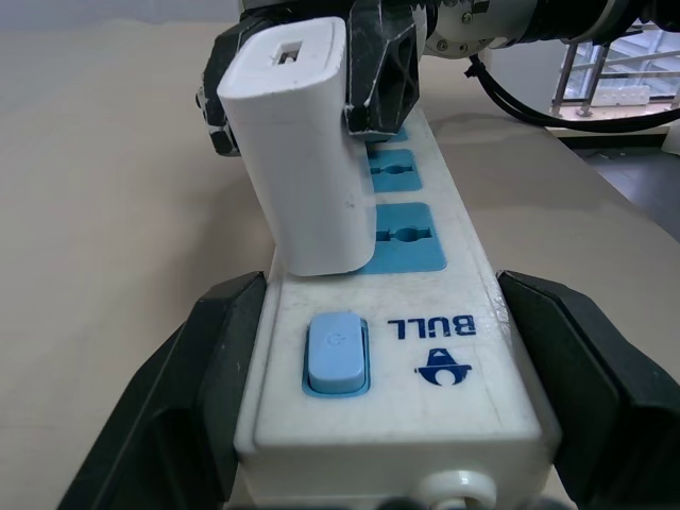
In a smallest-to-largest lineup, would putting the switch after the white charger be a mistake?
yes
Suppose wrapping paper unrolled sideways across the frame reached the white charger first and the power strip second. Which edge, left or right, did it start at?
left
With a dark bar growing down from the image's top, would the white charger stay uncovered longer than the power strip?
no
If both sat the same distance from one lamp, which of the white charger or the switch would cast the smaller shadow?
the switch
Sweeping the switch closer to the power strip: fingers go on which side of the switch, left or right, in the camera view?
left
